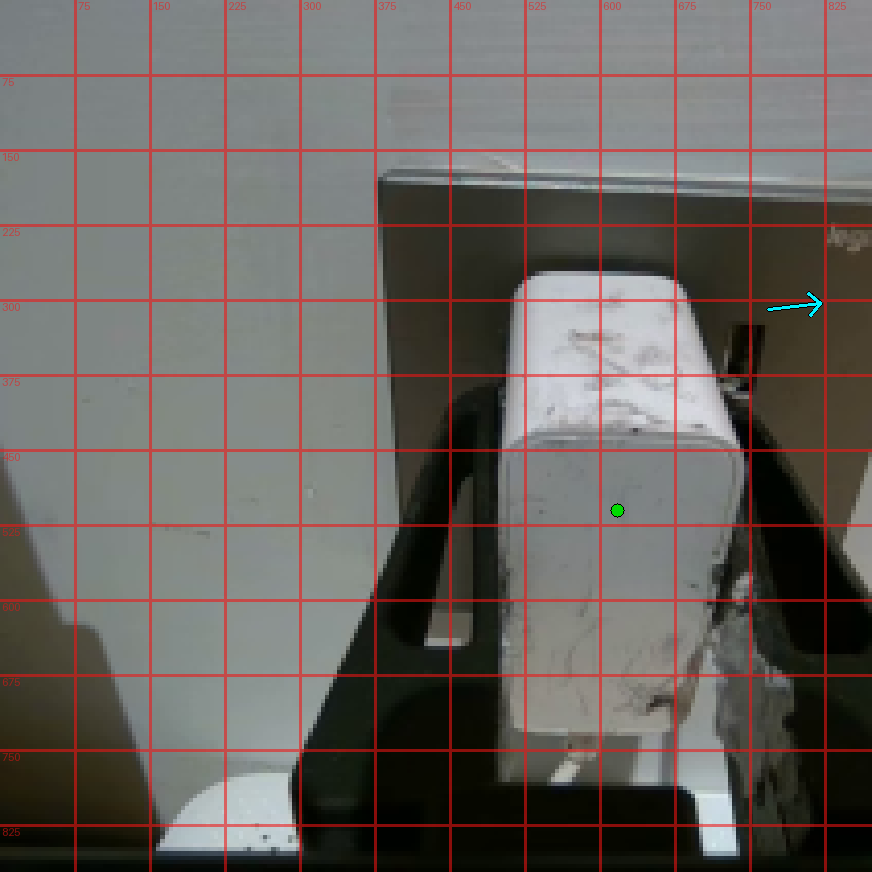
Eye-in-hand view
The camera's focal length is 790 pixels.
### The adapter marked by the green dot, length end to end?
Maybe 7.1 centimetres.

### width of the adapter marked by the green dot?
Just about 3.0 centimetres.

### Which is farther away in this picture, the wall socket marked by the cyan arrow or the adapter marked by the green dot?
It's the wall socket.

